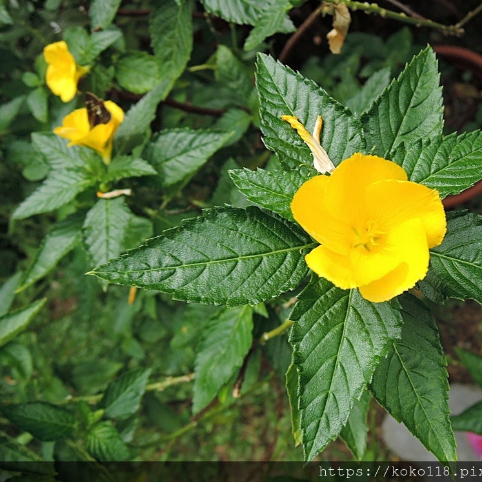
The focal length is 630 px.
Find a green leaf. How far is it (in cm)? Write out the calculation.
Position in the image: (219, 264)
Edge pixels: (91, 272), (313, 244)
Span in the image = √((313 - 91)² + (272 - 244)²) = 224 px
Real span ≈ 8.0 cm
Depth = focal length · real span / span in the image = 630 · 8.0 / 224 = 22.5 cm
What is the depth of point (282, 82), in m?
0.251
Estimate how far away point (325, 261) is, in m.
0.209
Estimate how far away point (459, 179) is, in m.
0.221
